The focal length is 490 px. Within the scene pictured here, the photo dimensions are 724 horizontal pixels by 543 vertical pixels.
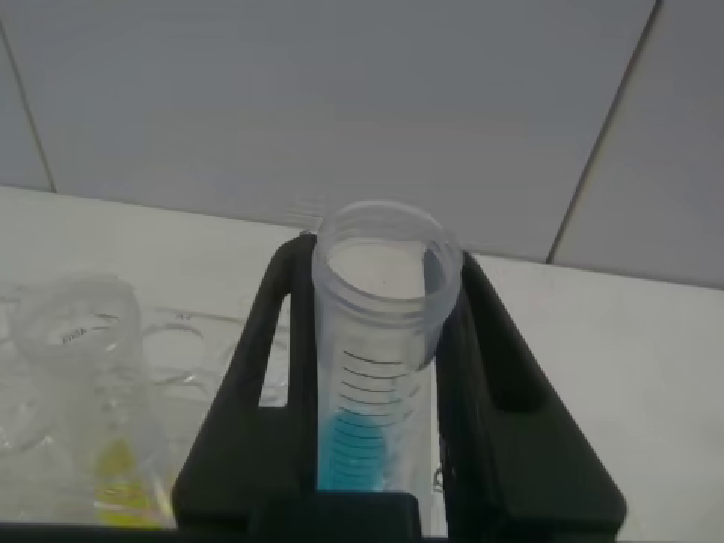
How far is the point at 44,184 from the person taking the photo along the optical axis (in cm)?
37.4

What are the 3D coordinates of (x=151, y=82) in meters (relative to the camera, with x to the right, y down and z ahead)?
(-0.141, -0.127, 0.319)

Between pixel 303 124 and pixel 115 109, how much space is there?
13.5cm

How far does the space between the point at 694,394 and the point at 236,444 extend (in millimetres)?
302

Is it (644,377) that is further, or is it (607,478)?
(644,377)

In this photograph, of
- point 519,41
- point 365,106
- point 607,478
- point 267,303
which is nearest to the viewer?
point 607,478

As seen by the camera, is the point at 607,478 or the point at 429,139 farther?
the point at 429,139

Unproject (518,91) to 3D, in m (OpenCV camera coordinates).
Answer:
(0.094, -0.109, 0.303)

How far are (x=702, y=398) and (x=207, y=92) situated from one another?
352 mm

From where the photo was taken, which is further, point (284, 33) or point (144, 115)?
point (144, 115)

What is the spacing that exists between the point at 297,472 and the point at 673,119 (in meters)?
0.330

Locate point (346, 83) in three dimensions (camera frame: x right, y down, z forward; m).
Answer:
(-0.010, -0.118, 0.309)

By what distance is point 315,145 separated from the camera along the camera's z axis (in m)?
0.335

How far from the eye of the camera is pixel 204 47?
30.3 cm

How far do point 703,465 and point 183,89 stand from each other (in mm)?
367

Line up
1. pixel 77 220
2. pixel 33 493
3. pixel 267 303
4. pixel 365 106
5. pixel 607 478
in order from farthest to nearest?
pixel 77 220 → pixel 365 106 → pixel 33 493 → pixel 267 303 → pixel 607 478

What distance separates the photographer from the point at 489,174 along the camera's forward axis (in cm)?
33.6

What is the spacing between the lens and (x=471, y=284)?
0.351 ft

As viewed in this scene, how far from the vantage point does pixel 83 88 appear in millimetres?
326

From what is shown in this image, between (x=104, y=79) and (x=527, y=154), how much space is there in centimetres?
28.6

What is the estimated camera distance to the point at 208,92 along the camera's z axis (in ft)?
1.050

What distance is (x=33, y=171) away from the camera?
1.209 ft

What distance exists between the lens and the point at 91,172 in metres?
0.364
